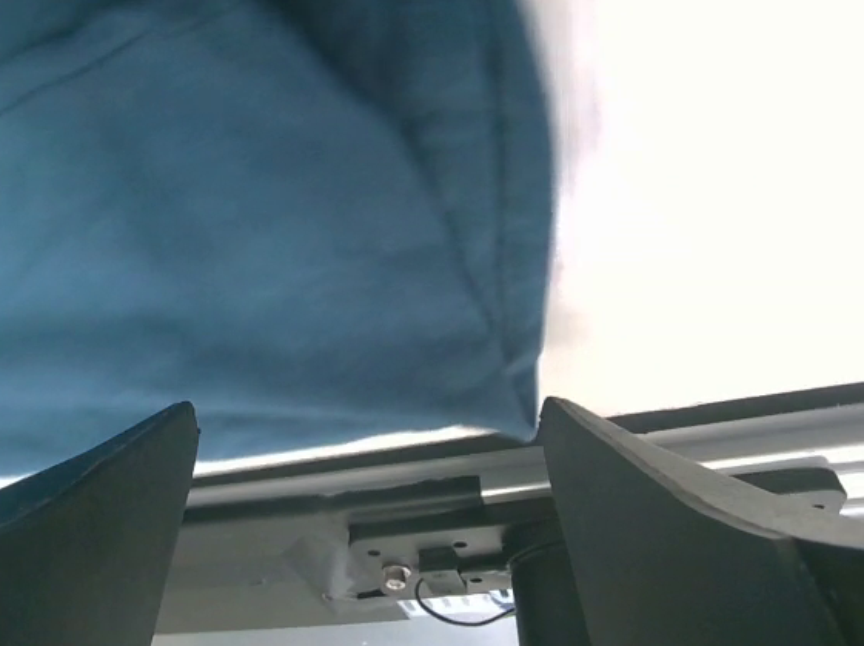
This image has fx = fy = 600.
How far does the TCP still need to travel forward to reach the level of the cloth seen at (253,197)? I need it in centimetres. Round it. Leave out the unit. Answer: 4
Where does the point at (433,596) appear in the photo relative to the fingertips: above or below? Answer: below
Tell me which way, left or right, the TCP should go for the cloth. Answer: left
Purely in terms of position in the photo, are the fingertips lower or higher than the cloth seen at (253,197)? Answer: lower
